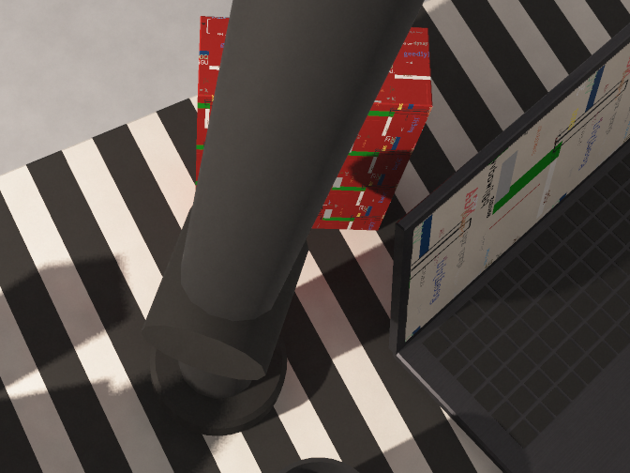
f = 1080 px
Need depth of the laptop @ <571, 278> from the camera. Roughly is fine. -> 88 cm
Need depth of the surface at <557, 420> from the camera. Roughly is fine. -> 83 cm
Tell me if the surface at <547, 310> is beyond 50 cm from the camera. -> yes
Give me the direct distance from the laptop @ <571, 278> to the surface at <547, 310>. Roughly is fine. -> 4 cm
